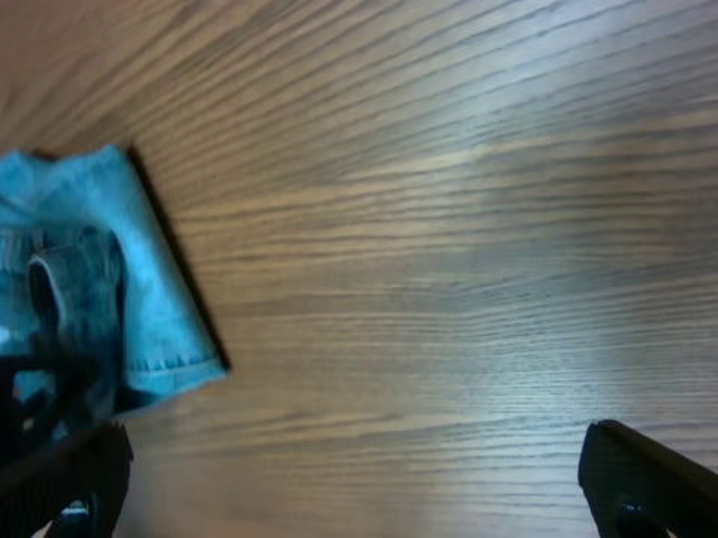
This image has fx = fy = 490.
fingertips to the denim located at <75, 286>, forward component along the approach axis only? About 21.1 cm.
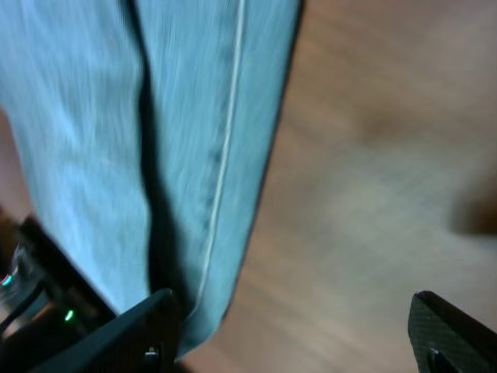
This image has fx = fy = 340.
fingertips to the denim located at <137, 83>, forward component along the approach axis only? About 9.6 cm.
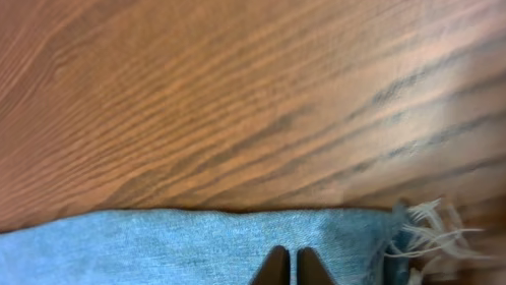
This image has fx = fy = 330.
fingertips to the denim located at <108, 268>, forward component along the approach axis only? About 7.5 cm.
